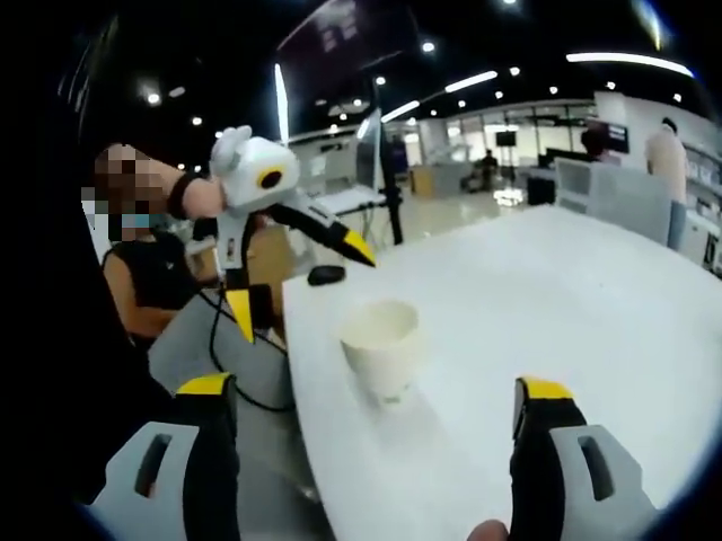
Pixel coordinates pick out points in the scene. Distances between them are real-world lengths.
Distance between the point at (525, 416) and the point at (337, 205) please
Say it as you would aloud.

sixty-seven centimetres

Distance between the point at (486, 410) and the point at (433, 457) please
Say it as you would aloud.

eight centimetres

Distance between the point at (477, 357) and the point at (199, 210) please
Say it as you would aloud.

thirty-nine centimetres

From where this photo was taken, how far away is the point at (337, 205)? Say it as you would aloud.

sixty-seven centimetres

